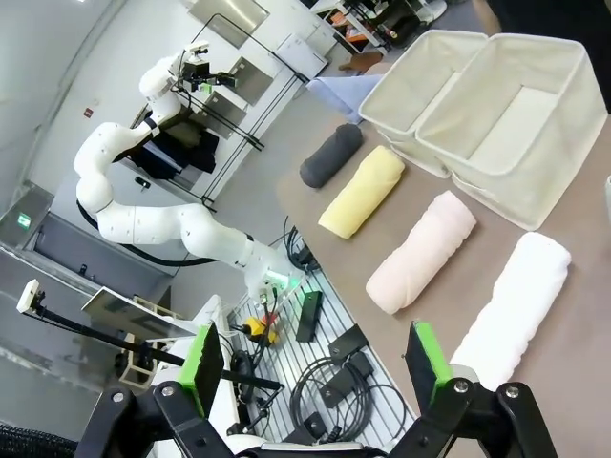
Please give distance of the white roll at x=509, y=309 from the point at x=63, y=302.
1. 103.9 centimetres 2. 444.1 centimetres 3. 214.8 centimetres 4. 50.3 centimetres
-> 2
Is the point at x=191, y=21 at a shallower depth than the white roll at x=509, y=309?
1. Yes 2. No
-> 2
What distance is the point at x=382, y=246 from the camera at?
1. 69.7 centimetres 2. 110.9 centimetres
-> 1
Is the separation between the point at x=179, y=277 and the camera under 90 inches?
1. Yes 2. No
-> 2
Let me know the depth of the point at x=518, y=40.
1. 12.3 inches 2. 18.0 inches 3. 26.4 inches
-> 2
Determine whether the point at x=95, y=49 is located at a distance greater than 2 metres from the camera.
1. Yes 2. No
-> 1
